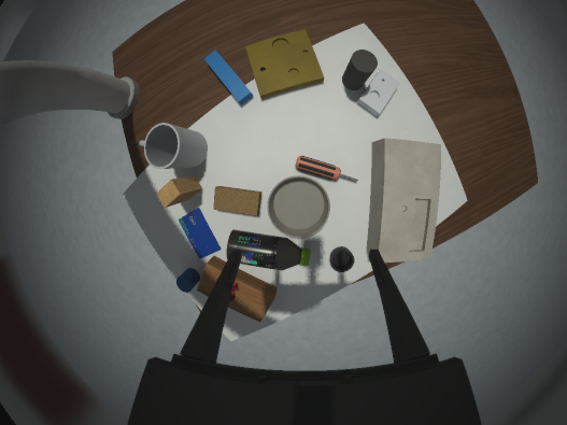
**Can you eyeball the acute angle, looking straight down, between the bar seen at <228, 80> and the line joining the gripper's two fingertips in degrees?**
53°

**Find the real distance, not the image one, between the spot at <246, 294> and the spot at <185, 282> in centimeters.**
11.7 centimetres

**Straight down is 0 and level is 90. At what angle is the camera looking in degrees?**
13°

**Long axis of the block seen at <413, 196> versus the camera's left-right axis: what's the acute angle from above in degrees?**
90°

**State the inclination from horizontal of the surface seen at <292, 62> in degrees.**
1°

